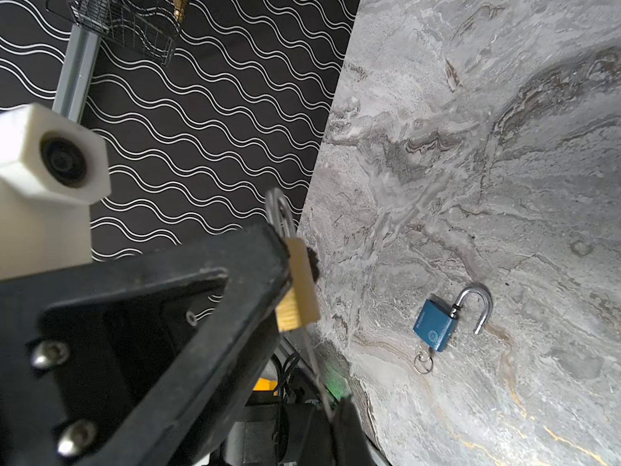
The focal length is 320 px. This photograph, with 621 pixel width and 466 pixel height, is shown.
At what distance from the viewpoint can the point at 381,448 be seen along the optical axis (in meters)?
0.344

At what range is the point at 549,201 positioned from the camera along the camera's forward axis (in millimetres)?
250

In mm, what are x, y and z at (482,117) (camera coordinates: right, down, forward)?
(181, -113, 324)

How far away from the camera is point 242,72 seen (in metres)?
0.611

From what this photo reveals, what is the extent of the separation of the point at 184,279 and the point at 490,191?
0.302 m

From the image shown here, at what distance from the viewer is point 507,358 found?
25.3 centimetres

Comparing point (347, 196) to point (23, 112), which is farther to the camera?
point (347, 196)

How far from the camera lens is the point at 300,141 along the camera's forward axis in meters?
0.681

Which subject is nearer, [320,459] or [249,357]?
[320,459]

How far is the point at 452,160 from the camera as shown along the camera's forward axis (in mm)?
346

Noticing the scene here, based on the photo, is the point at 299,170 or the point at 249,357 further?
the point at 299,170

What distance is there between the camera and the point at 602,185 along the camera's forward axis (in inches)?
8.76

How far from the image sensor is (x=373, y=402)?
0.367m

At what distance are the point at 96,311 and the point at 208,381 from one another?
41mm

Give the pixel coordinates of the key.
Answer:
(316, 370)

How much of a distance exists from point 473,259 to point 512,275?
0.040 metres

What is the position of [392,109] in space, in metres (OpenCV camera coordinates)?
(0.120, -0.166, 0.458)

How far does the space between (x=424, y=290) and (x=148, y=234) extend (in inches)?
18.54
